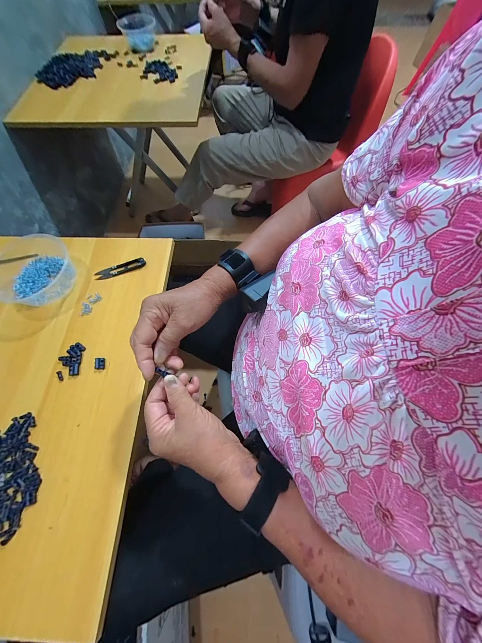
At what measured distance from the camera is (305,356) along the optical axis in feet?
0.636

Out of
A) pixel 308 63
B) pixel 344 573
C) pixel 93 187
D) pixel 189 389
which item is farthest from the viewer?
pixel 93 187

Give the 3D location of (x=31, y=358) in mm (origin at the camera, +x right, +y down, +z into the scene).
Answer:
(-364, 64, 391)

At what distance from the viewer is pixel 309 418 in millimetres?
178

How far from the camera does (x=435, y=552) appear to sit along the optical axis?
0.419 ft

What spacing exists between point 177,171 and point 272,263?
4.703 feet

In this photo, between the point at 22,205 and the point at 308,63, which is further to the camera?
the point at 22,205

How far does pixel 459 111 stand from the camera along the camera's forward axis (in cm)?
14.2

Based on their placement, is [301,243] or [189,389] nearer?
[301,243]

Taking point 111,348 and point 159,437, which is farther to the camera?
point 111,348

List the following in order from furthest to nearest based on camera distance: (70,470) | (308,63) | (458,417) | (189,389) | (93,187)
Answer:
(93,187) > (308,63) > (70,470) > (189,389) > (458,417)

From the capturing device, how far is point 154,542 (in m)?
0.318

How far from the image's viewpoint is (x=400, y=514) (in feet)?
0.444

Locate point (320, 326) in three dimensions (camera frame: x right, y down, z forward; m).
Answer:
(0.069, 0.004, 0.194)

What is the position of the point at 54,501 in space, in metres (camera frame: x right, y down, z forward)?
(-0.260, 0.250, 0.313)

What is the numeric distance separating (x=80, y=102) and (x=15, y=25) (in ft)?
0.566

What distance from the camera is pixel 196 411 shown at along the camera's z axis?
24.2 cm

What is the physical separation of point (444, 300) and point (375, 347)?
47 mm

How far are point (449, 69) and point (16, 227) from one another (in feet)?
3.280

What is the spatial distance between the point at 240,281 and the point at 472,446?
24.6 centimetres

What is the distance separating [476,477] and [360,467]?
56 mm

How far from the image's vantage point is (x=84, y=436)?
34.3cm

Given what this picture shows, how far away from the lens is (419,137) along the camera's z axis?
159 mm
